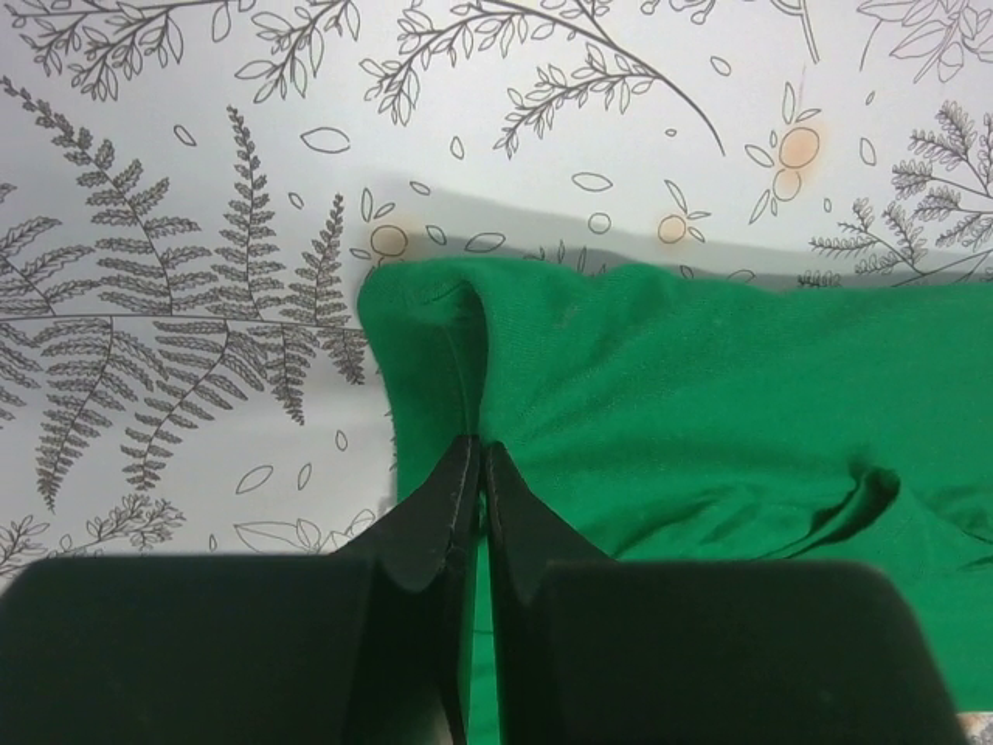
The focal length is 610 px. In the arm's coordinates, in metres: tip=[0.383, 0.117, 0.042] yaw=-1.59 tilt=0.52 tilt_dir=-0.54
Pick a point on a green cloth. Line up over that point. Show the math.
Green cloth: at (688, 418)
Where the gripper would land: (464, 424)
Gap right in the picture ≈ 0.070 m
Gap up in the picture ≈ -0.009 m
Picture right, in the arm's axes = (cos(yaw), sin(yaw)) = (cos(-1.59), sin(-1.59)) = (-0.019, -1.000)
Picture up, in the arm's axes = (-sin(yaw), cos(yaw)) = (1.000, -0.019)
Move = gap right × picture right + gap up × picture up = 0.070 × (-0.019, -1.000) + (-0.009) × (1.000, -0.019) = (-0.010, -0.070) m
Target = tip + move = (0.383, 0.117) + (-0.010, -0.070) = (0.373, 0.047) m
Distance to move = √((-0.010)² + (-0.070)²) = 0.071 m
Lined up before the move (within 0.02 m)? 0.071 ≥ 0.02, so no
